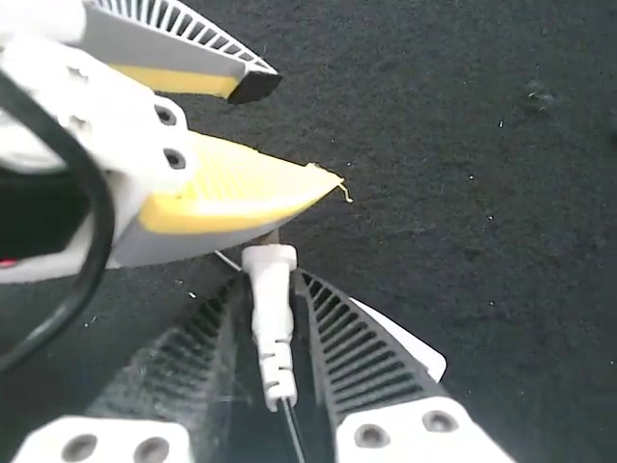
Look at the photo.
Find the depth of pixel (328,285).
12 centimetres.
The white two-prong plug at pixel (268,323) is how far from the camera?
11 centimetres.
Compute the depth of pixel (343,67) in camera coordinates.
26 centimetres.
